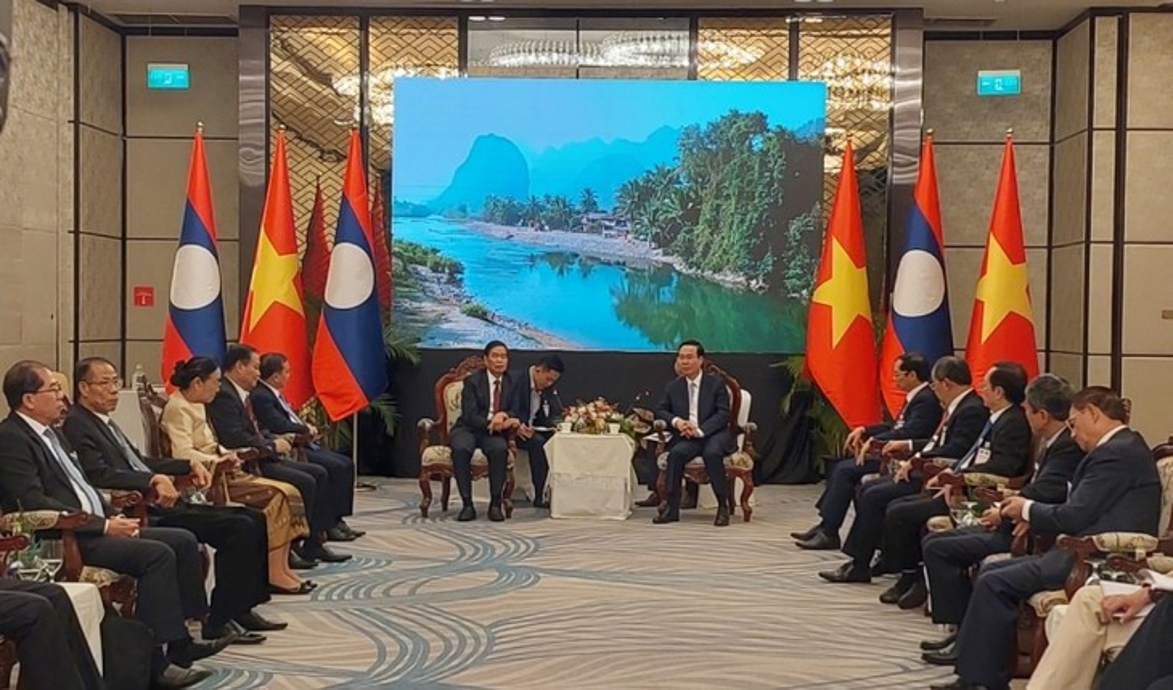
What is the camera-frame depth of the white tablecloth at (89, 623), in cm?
456.6
